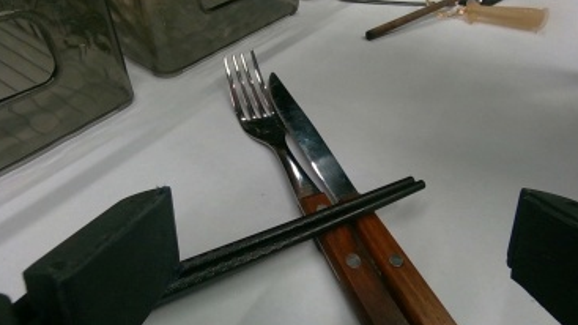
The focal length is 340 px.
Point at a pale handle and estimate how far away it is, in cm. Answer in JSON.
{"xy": [522, 18], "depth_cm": 34.0}
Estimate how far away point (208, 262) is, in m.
0.128
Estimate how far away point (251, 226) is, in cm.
15.4
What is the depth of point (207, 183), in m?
0.166
